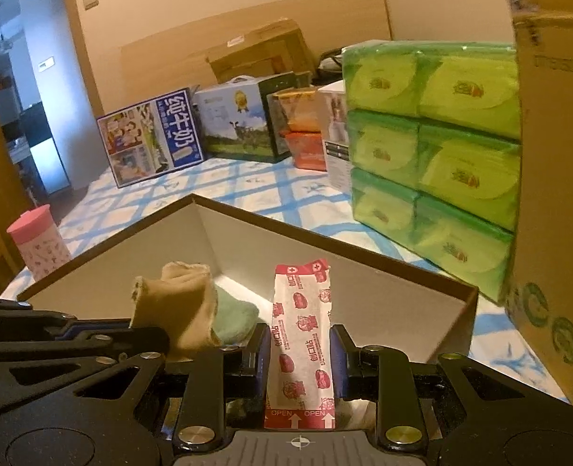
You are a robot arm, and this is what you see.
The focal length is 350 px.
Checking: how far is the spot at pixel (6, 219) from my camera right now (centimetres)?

147.3 centimetres.

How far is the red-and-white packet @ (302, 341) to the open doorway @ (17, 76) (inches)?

145.3 inches.

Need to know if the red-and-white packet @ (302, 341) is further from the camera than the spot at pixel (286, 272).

No.

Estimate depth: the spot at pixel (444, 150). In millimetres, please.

322 millimetres.

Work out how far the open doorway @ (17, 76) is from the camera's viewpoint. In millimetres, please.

2355 millimetres.

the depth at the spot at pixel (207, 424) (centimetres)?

6.0 centimetres.

